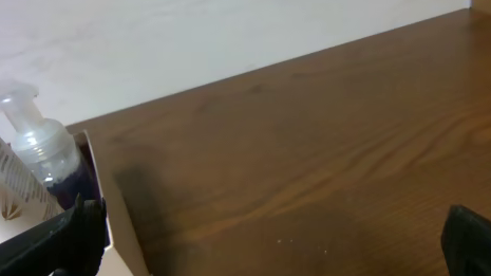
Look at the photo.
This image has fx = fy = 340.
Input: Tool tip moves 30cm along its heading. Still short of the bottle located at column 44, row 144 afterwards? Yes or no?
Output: No
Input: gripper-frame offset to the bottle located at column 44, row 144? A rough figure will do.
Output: It's 0.19m to the left, 0.08m down and 0.17m forward.
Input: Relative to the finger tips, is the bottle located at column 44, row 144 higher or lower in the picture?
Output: In the picture, the bottle located at column 44, row 144 appears higher than the finger tips.
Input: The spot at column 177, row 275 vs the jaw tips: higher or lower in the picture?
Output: The spot at column 177, row 275 is lower in the picture.
